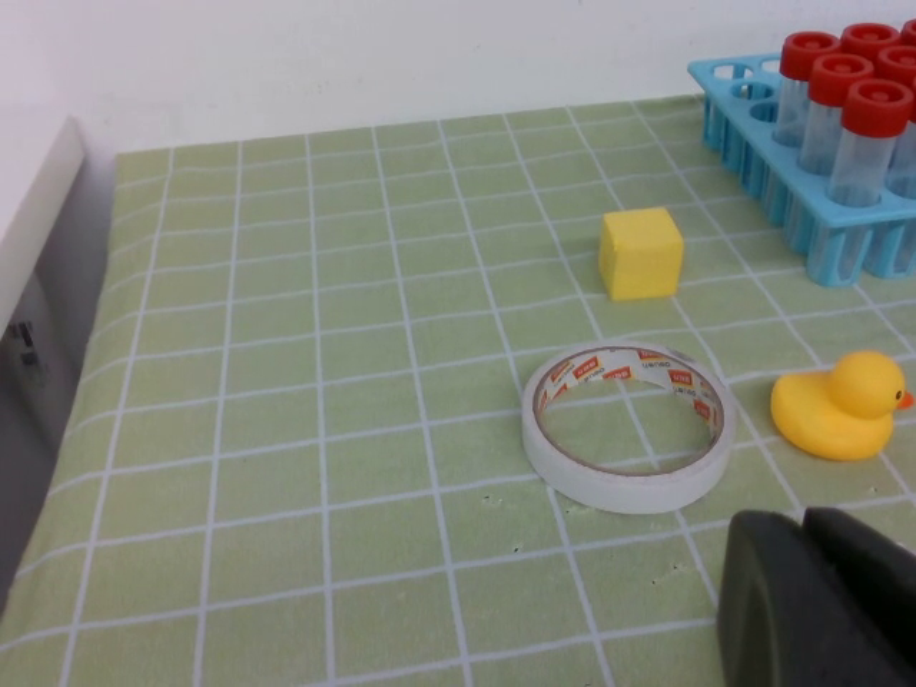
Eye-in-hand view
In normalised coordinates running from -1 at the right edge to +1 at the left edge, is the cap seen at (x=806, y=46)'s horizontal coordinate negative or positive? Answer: negative
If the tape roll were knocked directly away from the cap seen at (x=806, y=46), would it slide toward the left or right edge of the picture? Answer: left
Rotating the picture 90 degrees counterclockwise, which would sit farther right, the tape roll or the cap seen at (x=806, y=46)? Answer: the tape roll
